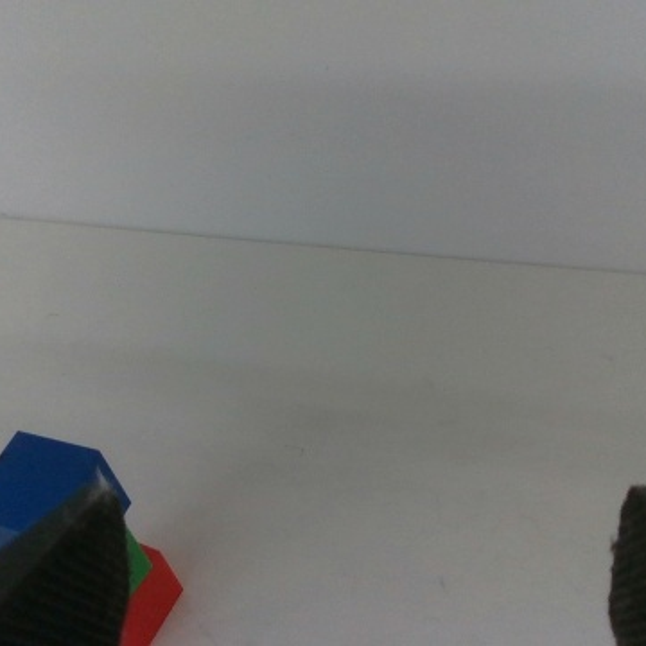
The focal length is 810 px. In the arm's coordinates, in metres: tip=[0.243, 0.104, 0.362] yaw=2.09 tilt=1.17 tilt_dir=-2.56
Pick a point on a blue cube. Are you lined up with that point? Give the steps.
Blue cube: at (34, 488)
Where the gripper would land if lowered straight down: below the image
Error right in the image: about -0.181 m
Error up in the image: about 0.165 m
Image right, in the arm's axes = (cos(yaw), sin(yaw)) = (cos(2.09), sin(2.09)) = (-0.496, 0.868)
Image up, in the arm's axes = (-sin(yaw), cos(yaw)) = (-0.868, -0.496)
Move = error right * image right + error up * image up = -0.181 * (-0.496, 0.868) + 0.165 * (-0.868, -0.496) = (-0.053, -0.239) m
Goal = tip + move = (0.243, 0.104) + (-0.053, -0.239) = (0.190, -0.135) m
Length of the move = sqrt((-0.053)^2 + (-0.239)^2) = 0.245 m
Lined up (within 0.02 m)? 0.245 >= 0.02, so no
